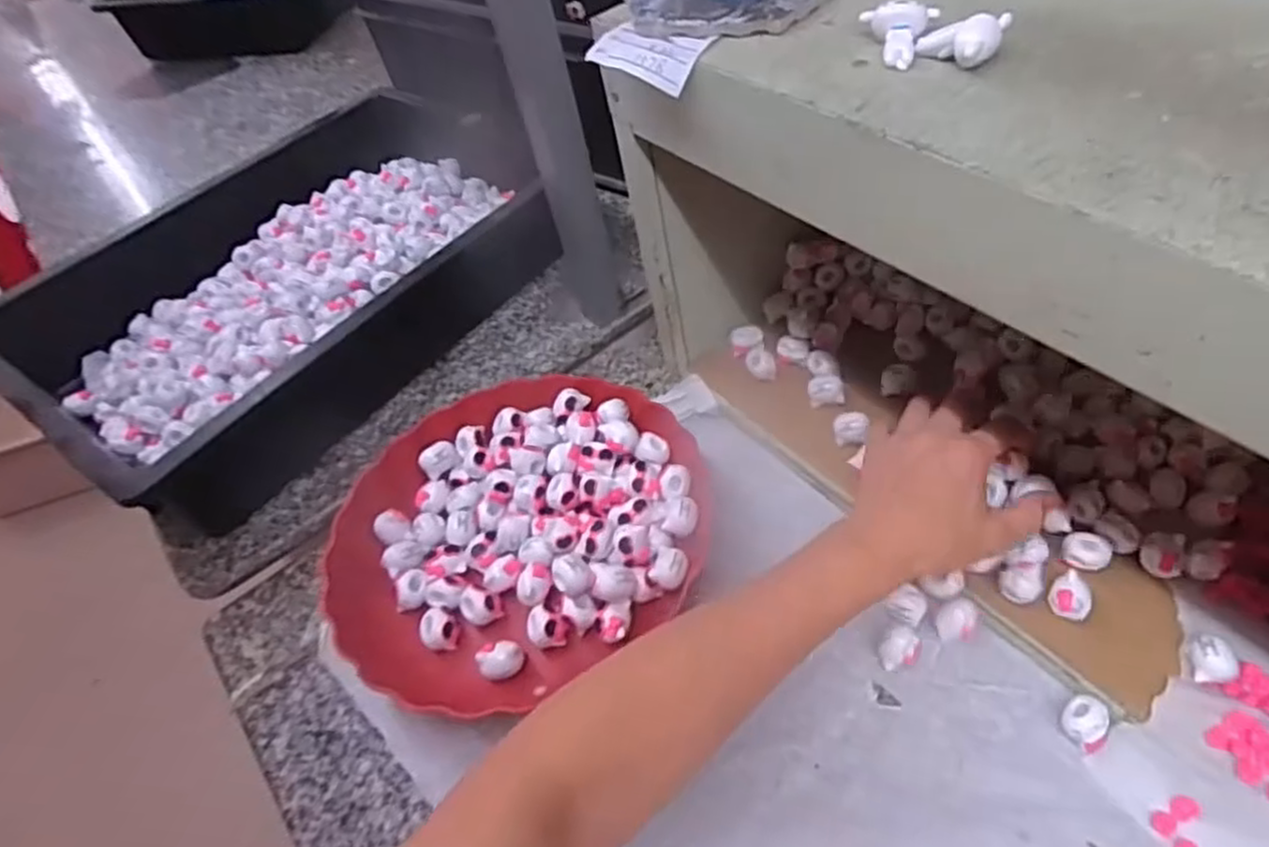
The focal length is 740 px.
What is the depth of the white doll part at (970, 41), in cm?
31.5
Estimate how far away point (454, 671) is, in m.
0.486
